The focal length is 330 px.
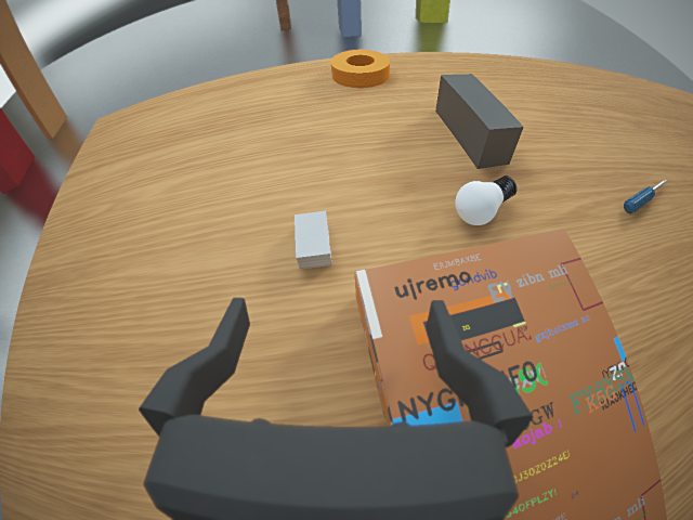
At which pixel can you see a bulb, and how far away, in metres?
(483,199), 0.202 metres

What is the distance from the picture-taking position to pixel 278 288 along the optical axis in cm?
20.7

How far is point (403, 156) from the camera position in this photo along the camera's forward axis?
0.265m

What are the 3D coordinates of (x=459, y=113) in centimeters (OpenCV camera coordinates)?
(9.6, -12.5, 25.5)

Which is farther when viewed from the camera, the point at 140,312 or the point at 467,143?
the point at 467,143

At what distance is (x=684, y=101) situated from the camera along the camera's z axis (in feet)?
1.236

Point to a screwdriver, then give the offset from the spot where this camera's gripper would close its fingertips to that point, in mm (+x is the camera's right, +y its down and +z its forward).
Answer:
[641,198], offset (275, -80, 78)

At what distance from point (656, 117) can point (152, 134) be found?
70.0 cm

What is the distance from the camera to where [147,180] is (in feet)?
0.890

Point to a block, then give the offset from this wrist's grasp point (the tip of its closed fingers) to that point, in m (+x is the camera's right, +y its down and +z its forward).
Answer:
(312, 239), offset (-0.017, -0.036, 0.067)

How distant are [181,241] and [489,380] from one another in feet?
0.734

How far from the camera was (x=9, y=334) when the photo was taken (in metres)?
0.847

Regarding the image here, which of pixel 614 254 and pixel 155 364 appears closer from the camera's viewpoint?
pixel 155 364

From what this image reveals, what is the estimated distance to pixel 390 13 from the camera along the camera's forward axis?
2.103 metres

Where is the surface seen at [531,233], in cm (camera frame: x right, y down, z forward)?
(13.6, -2.0, 22.0)

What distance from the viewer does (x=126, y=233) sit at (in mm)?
239

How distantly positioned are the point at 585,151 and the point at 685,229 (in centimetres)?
14.2

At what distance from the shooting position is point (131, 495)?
13.7cm

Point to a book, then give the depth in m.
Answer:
(544, 354), 0.144 m

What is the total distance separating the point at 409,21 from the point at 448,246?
252.5cm

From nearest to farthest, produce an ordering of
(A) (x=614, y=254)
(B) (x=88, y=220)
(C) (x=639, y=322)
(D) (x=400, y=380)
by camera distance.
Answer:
1. (D) (x=400, y=380)
2. (C) (x=639, y=322)
3. (A) (x=614, y=254)
4. (B) (x=88, y=220)
